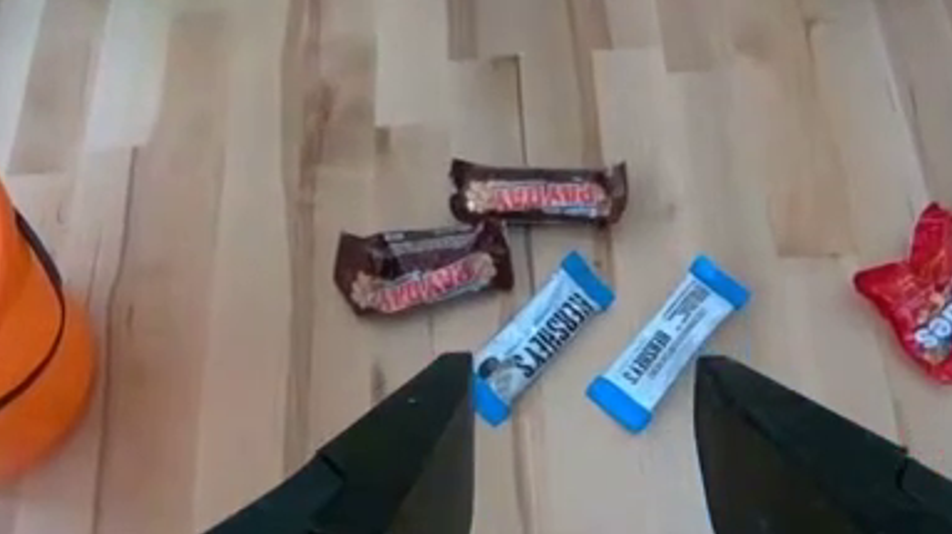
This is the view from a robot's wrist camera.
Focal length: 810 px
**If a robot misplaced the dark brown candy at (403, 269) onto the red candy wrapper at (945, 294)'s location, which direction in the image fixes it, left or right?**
Left

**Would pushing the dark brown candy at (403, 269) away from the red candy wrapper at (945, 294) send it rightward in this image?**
No

